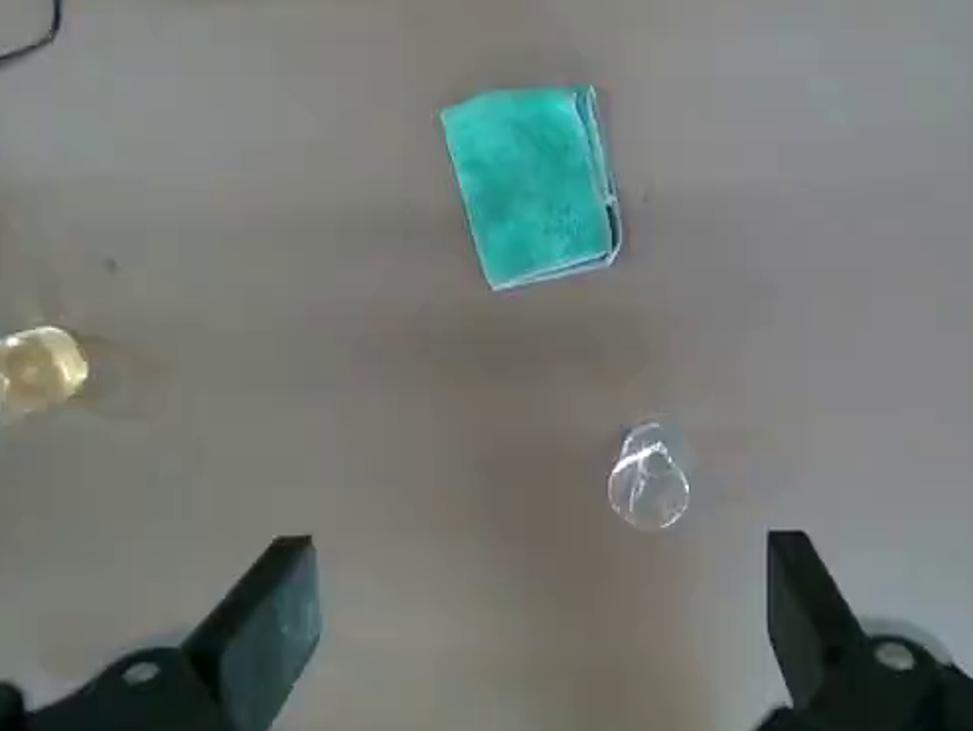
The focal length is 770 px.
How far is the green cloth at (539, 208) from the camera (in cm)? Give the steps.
Actual size: about 14.4 cm
Edges: (515, 91), (553, 274)
Size in pixels = sqrt((553 - 515)^2 + (274 - 91)^2) = 187 px
Depth = focal length * actual size / size in pixels = 770 * 14.4 / 187 = 59.3 cm
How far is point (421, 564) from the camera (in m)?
0.68
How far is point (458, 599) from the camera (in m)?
0.68
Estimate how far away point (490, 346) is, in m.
0.64
